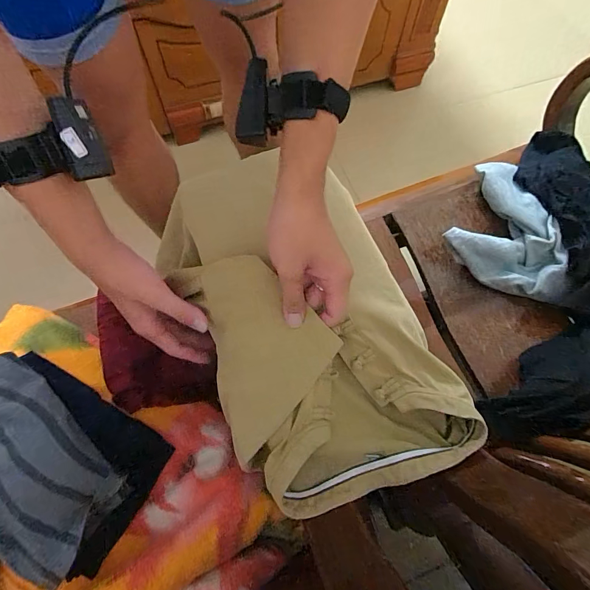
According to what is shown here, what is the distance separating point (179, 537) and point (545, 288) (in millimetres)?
699

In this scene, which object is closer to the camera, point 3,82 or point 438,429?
point 3,82

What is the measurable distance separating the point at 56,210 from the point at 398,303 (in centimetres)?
36.4

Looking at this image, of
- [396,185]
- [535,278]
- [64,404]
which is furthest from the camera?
[396,185]

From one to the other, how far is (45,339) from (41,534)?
25.9 cm

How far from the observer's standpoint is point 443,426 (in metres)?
0.40

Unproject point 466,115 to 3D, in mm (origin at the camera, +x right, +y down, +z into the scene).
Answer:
(860, -897, 1838)

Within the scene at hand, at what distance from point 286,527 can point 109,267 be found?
0.40 meters

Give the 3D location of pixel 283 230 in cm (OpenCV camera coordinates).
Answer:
(-1.0, -6.0, 33.8)

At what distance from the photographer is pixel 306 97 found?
1.007ft

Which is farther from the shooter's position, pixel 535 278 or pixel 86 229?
pixel 535 278

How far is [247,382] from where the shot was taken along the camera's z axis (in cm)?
39.4

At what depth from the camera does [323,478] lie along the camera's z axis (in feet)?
1.26

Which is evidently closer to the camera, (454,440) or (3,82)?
(3,82)

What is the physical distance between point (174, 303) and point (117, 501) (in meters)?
0.25

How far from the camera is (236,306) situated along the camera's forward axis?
1.295 feet

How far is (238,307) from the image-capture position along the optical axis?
1.297ft

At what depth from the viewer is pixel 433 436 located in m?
0.39

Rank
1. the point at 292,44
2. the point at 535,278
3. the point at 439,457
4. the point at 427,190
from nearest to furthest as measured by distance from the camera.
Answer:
the point at 292,44, the point at 439,457, the point at 535,278, the point at 427,190

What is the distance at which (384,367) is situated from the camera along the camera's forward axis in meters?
0.40

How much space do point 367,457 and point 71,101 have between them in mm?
445

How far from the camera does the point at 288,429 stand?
0.38 metres

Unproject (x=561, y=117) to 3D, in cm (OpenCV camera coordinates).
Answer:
(56.0, -37.2, 77.0)
